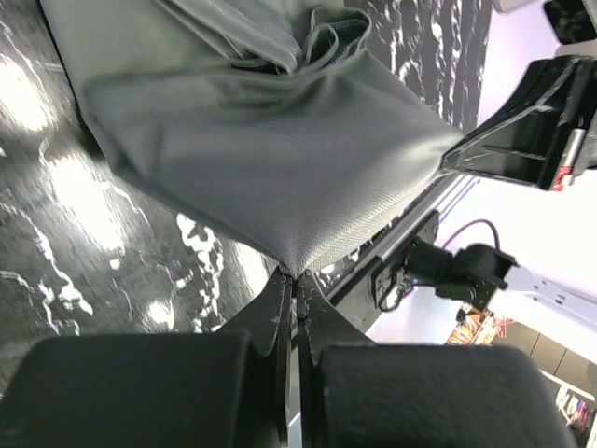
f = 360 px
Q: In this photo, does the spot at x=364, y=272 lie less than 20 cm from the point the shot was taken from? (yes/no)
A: no
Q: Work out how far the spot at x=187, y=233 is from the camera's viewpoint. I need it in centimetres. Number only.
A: 27.6
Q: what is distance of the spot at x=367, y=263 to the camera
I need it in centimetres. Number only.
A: 53.1
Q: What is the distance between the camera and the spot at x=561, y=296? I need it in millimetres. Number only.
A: 464
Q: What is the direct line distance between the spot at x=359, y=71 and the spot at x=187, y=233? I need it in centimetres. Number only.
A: 18.5
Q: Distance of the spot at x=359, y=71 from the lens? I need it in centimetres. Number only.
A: 28.7
